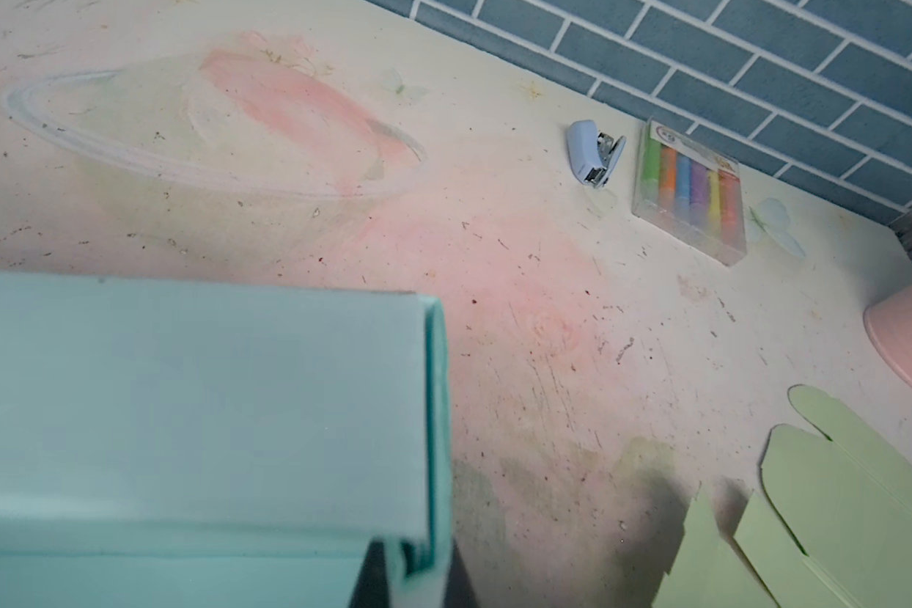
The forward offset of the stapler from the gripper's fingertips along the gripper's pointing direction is 37 centimeters.
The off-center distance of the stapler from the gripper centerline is 17 centimeters to the right.
